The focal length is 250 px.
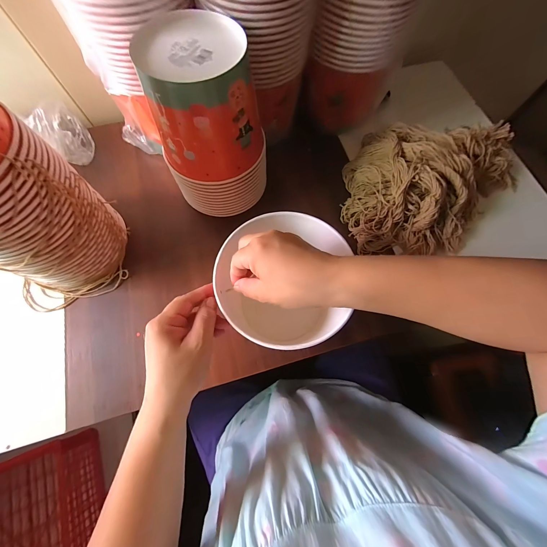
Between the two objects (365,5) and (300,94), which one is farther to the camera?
(300,94)

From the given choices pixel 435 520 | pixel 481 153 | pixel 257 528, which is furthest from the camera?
pixel 481 153

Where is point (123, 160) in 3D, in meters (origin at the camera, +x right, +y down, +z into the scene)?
(-0.307, -0.231, 0.503)

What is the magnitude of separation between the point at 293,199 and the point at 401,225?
0.203 m

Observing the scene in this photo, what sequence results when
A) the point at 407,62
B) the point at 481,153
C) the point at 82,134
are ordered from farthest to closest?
the point at 407,62
the point at 82,134
the point at 481,153

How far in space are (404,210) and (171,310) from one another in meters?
0.376

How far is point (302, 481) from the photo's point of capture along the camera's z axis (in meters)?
0.247

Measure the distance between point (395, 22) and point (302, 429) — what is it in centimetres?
58.6

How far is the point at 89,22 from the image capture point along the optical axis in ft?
0.964

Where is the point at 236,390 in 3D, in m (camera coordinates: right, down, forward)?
(-0.090, 0.287, 0.606)

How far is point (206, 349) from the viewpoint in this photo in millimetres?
241

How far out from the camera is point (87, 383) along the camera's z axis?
359 mm

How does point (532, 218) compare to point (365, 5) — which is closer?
point (365, 5)

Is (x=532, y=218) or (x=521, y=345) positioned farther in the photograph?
(x=532, y=218)

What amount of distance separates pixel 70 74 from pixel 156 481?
2.276 feet

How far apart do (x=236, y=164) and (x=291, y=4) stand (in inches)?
7.57

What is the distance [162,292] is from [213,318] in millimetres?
192

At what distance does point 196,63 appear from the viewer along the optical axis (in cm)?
28.1

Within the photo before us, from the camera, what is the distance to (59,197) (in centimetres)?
29.7

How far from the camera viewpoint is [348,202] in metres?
0.429

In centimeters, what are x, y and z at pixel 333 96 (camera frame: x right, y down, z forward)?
(11.0, -32.5, 45.0)

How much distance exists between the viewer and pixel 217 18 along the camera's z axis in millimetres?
293

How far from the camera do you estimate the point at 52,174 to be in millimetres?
292
